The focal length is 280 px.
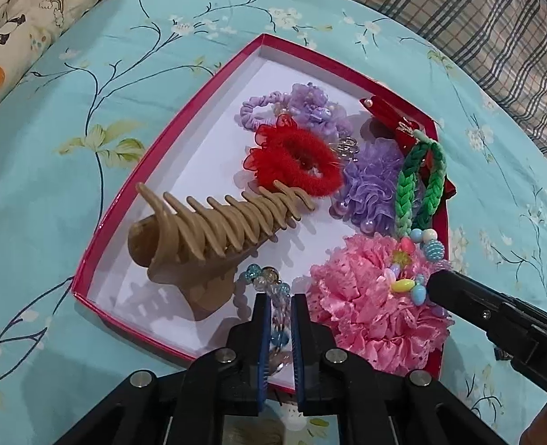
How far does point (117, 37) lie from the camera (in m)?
0.210

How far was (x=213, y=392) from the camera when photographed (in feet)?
0.203

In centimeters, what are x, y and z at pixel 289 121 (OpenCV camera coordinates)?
(1.1, -7.0, 18.1)

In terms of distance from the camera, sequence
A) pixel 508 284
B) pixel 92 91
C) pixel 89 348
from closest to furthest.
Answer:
pixel 89 348, pixel 92 91, pixel 508 284

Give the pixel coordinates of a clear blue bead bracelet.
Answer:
(267, 277)

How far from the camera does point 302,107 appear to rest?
0.629ft

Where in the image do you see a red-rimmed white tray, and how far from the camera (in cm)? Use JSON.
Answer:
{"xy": [169, 147], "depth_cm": 16.4}

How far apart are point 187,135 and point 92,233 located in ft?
0.300

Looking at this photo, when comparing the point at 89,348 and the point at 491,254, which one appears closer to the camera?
the point at 89,348

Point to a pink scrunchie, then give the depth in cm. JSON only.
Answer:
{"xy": [364, 309], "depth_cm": 13.2}

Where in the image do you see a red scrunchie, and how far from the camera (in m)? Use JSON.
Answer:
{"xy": [294, 161], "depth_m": 0.177}

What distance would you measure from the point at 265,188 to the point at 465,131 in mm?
345

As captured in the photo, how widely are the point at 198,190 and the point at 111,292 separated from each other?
0.084 metres

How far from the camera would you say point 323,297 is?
137 mm

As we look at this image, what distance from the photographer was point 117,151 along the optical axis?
16.5 centimetres

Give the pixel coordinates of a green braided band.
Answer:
[419, 179]

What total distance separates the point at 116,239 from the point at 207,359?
94mm

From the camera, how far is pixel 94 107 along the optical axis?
174 mm

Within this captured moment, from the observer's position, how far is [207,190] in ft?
0.573

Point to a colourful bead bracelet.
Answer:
(409, 268)

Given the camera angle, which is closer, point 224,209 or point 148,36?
point 224,209

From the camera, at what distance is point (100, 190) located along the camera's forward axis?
15.1 centimetres

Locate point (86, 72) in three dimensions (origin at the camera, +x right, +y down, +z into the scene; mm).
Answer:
(-176, -142, 186)
